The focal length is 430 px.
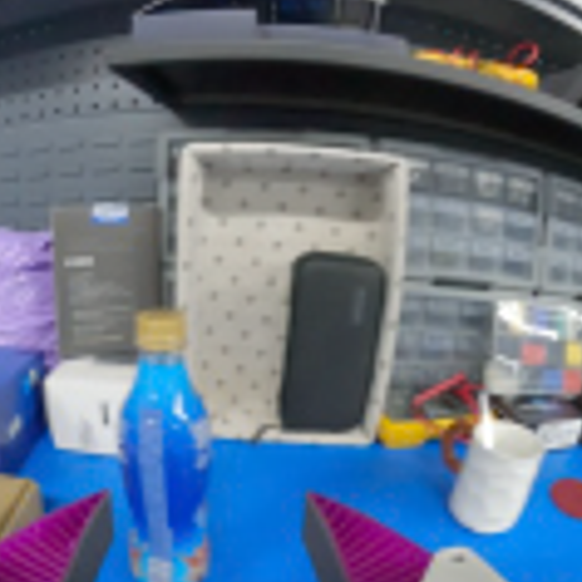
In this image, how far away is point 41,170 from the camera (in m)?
0.688

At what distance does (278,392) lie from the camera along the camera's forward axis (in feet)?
1.883

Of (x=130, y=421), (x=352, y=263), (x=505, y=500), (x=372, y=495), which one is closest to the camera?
(x=130, y=421)

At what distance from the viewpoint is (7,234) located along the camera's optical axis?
557mm

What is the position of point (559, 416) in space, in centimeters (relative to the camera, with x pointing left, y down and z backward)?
(-42.3, 17.3, -53.7)

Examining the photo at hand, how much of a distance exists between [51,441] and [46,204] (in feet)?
1.497

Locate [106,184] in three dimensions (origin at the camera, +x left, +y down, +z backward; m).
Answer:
(0.321, -0.196, -0.703)

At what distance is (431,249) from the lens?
0.593m

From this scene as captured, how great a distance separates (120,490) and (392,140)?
0.649m

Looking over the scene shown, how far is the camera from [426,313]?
61.0 cm

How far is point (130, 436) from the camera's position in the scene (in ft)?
0.824

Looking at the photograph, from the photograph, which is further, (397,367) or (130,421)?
(397,367)

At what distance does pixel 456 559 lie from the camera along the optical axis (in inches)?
3.51

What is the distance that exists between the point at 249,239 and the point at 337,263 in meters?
0.128

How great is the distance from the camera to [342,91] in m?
0.533

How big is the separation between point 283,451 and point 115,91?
2.148 feet

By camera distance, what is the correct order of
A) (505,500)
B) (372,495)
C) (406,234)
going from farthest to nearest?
(406,234), (372,495), (505,500)

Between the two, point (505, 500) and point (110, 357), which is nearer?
point (505, 500)

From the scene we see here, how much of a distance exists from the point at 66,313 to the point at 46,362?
0.082 meters

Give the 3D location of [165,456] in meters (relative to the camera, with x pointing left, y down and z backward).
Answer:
(0.077, 0.105, -0.250)

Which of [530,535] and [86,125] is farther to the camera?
[86,125]

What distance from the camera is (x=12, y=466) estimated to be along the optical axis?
38.2cm

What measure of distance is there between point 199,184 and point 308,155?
141 mm
